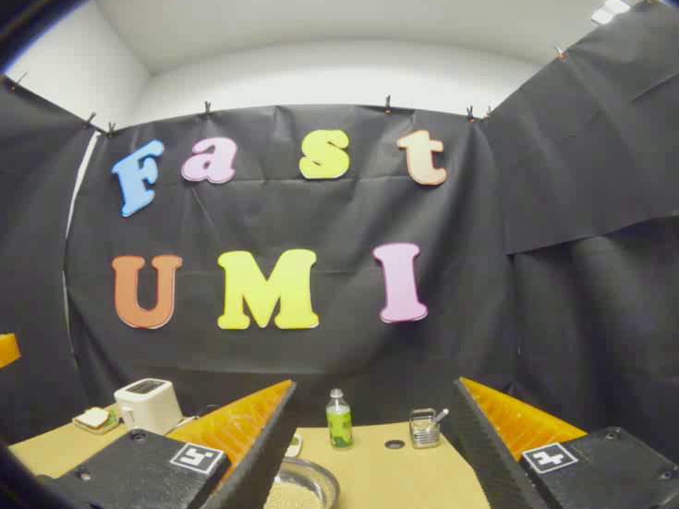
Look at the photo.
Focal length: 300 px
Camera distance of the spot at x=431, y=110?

1.320 meters.

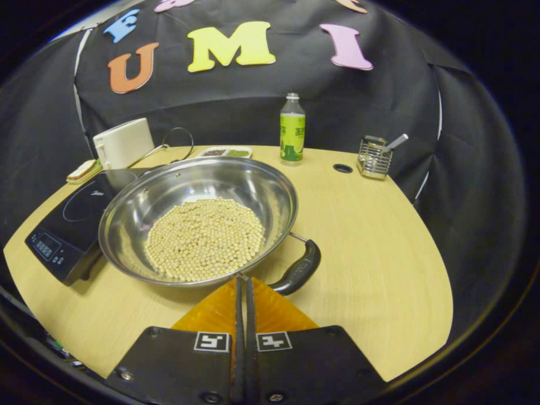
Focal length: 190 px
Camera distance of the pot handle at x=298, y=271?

0.152 meters.

